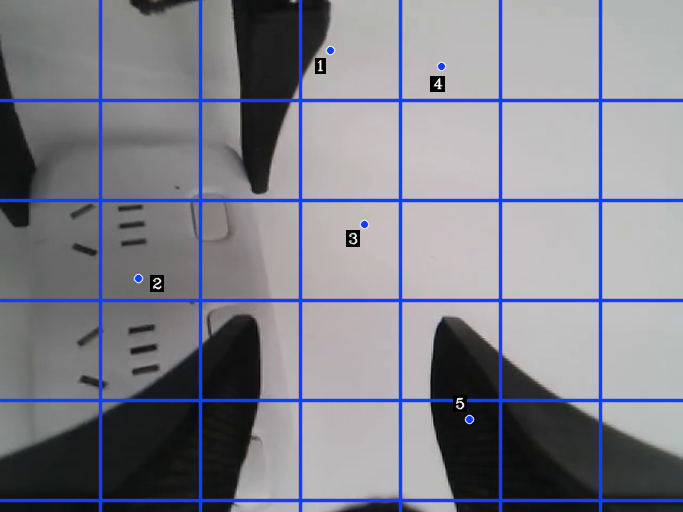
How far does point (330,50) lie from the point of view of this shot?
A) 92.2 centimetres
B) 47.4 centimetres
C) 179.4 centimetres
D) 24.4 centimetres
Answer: D) 24.4 centimetres
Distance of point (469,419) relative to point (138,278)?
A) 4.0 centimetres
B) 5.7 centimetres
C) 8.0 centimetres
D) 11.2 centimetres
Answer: D) 11.2 centimetres
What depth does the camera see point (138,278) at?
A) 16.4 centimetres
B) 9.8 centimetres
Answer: A) 16.4 centimetres
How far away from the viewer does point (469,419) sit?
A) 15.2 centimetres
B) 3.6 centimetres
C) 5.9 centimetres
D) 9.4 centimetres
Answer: D) 9.4 centimetres
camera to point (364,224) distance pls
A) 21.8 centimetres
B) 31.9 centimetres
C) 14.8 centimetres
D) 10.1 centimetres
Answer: A) 21.8 centimetres
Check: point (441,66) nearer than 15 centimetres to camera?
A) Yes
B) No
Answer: B) No
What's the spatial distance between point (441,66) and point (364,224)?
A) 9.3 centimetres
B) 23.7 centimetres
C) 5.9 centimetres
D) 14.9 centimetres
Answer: A) 9.3 centimetres
